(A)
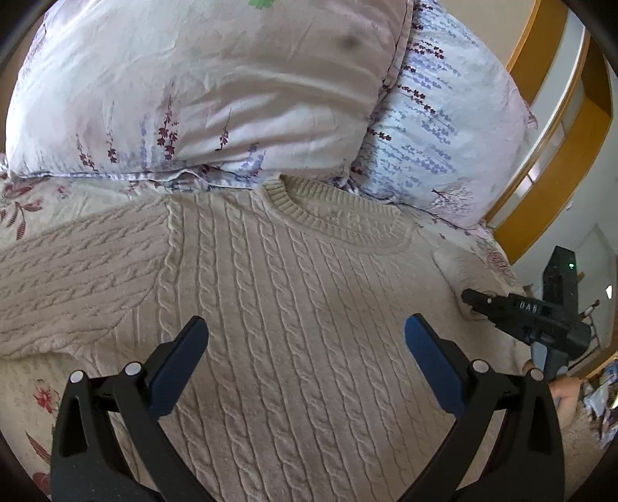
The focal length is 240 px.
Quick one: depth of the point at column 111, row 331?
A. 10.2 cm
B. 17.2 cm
A.
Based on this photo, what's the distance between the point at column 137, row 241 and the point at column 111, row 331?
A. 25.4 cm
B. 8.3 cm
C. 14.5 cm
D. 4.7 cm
B.
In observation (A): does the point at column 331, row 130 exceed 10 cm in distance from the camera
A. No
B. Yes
B.
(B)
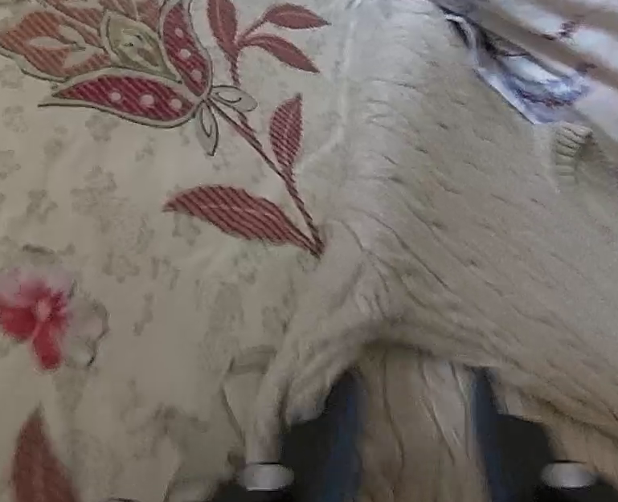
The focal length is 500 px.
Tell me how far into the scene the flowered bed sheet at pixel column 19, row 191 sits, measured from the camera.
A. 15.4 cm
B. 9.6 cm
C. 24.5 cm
B.
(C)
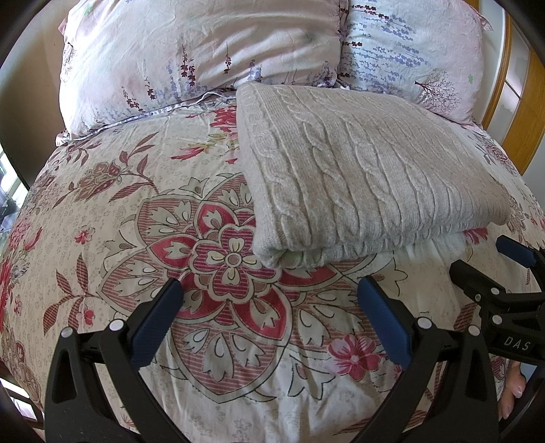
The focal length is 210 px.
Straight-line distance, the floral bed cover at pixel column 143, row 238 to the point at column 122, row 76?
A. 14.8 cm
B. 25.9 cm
B.
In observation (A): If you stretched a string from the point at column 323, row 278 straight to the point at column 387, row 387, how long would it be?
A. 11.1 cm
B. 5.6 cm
A.
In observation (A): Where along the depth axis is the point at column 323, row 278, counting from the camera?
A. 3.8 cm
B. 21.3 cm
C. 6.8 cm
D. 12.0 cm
B.
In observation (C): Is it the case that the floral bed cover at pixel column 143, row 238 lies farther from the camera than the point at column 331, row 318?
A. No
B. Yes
B.
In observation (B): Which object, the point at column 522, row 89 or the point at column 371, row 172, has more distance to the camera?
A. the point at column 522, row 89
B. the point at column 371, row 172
A.
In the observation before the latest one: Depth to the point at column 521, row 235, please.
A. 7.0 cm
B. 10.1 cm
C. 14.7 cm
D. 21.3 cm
D.
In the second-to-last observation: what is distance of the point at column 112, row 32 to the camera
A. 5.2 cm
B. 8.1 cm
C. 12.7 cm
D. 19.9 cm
C.
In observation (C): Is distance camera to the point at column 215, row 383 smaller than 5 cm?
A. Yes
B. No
B.
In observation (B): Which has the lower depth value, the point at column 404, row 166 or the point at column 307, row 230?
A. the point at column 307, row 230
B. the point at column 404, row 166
A.
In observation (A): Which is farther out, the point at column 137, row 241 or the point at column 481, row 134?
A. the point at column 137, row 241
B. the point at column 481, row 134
B.
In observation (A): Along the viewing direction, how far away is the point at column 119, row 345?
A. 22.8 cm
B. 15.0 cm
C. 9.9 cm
C.
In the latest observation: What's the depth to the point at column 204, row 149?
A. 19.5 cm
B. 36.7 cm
A.
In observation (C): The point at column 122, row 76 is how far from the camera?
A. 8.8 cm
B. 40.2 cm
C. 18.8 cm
C.
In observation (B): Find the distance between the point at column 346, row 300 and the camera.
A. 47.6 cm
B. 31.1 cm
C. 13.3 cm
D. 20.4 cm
C.
